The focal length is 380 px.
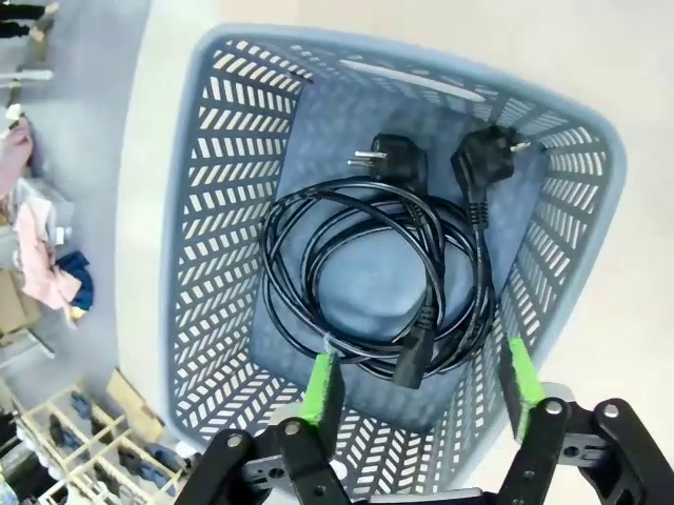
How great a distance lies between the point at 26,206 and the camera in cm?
155.9

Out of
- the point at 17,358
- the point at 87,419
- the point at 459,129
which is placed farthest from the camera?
the point at 17,358

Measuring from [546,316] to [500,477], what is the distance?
0.265 meters

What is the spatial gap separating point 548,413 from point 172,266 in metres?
0.221

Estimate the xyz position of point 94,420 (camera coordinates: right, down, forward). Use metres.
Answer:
(-1.680, 1.116, 2.090)

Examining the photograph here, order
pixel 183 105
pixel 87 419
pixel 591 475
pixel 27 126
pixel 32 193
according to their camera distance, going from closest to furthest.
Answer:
pixel 591 475, pixel 183 105, pixel 32 193, pixel 27 126, pixel 87 419

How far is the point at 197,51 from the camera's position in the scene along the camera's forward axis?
6.98 inches

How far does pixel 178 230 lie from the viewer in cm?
22.4

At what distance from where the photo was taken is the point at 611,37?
0.197m

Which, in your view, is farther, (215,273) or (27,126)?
(27,126)

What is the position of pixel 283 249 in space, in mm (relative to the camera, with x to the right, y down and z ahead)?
(-47, -8, 330)

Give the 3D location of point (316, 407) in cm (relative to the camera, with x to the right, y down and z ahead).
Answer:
(-0.7, 4.7, 11.4)

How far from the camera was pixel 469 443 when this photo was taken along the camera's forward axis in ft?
0.682

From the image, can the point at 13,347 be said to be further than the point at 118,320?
Yes

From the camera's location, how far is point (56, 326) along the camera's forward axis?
221.3cm

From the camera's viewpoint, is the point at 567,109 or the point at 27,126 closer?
the point at 567,109

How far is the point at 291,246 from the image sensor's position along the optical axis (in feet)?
1.073

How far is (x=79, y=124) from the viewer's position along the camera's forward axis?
163.5cm

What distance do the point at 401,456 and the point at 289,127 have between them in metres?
0.301

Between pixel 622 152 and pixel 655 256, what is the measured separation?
17.6cm

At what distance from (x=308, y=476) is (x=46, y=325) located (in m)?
3.144

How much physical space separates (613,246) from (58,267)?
235.6 centimetres

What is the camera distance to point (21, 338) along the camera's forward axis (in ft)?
7.502
